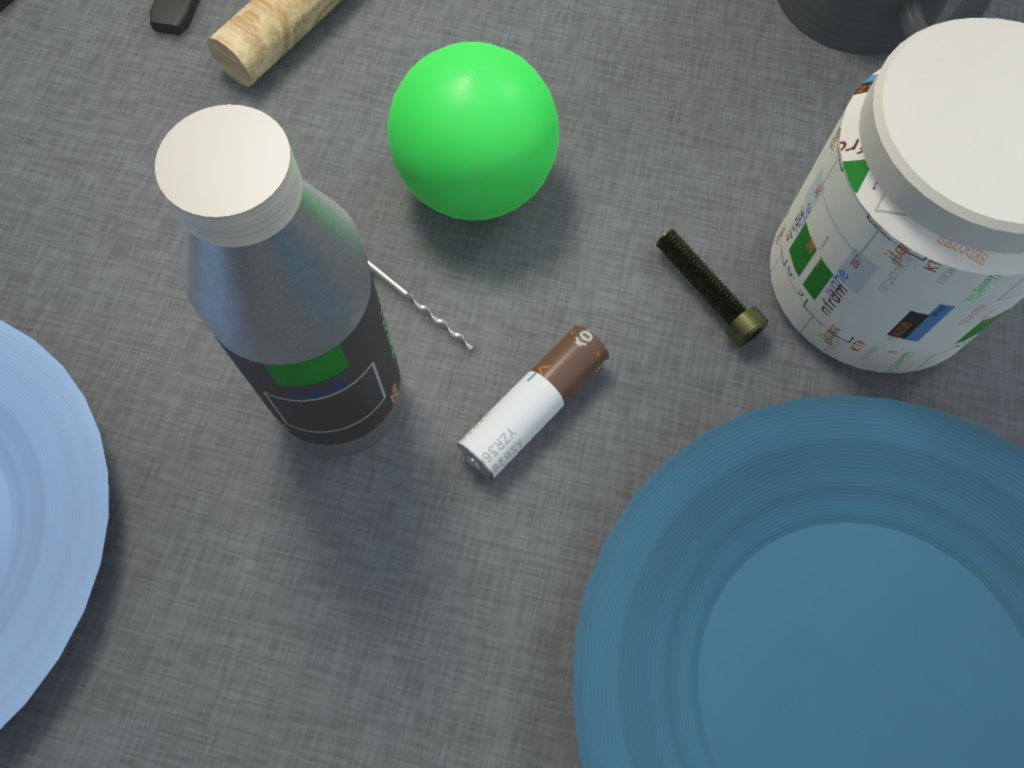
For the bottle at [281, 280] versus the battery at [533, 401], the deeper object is the battery.
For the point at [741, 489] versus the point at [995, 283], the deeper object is the point at [741, 489].
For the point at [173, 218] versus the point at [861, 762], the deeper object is the point at [173, 218].
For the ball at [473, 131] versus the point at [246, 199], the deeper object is the ball at [473, 131].
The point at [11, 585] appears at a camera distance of 300 millimetres.
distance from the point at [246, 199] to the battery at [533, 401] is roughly 149 millimetres
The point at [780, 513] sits 312 millimetres from the camera.
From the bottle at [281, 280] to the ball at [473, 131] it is 121 millimetres.
